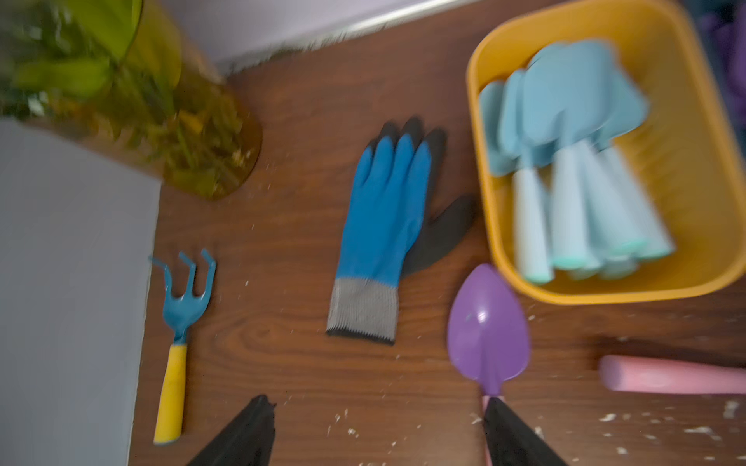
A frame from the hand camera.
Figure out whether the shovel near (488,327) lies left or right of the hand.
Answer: Right!
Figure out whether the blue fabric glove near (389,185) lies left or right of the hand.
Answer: Right!
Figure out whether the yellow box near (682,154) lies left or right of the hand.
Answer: Right!
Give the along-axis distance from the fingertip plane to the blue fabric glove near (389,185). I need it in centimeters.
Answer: Still 22.3 cm.
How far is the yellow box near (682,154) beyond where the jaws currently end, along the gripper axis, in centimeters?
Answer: About 16.4 cm.
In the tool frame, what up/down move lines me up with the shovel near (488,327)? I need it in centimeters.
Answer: The up/down offset of the shovel near (488,327) from the tool axis, in the tool frame, is 8.4 cm down.
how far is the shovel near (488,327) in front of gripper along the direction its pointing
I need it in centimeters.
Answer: About 13.0 cm, forward only.
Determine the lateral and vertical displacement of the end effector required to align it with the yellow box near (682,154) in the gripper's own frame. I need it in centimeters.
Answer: It's 25.4 cm right and 5.9 cm up in the gripper's frame.
